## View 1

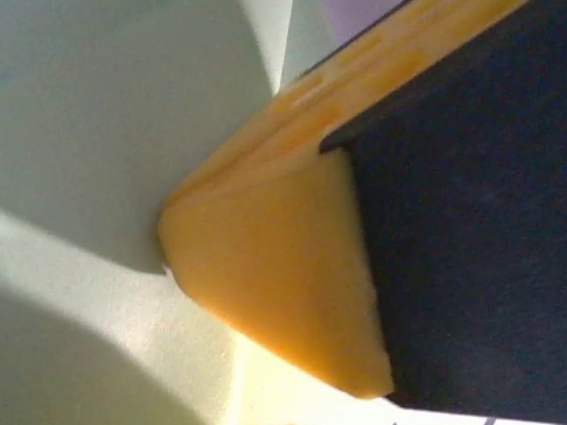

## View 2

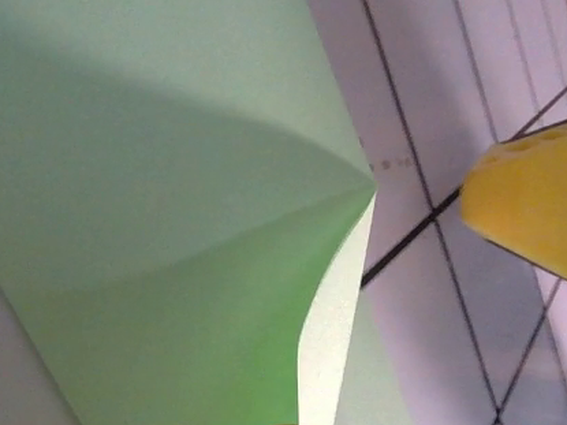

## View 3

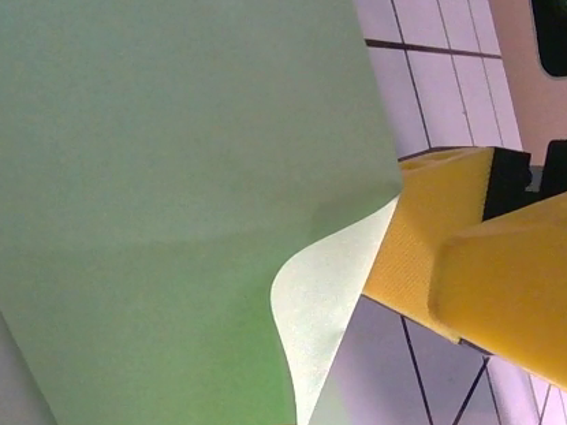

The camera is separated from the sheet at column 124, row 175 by 13.4 cm.
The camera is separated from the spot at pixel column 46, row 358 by 10.7 cm.
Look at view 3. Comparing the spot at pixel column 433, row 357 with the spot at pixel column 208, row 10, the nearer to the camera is the spot at pixel column 208, row 10.
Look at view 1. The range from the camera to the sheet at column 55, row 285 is 7.6 cm.
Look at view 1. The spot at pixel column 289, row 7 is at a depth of 11.0 cm.
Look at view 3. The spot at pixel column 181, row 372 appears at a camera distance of 13.3 cm.
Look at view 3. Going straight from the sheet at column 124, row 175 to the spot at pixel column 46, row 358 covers 4.8 cm.
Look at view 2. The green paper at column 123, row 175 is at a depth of 11.7 cm.
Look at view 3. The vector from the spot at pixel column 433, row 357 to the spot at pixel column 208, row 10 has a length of 19.4 cm.
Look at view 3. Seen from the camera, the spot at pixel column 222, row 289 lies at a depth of 14.8 cm.
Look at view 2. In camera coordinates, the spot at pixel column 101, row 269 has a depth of 10.9 cm.
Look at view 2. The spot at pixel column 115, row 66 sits 12.1 cm from the camera.
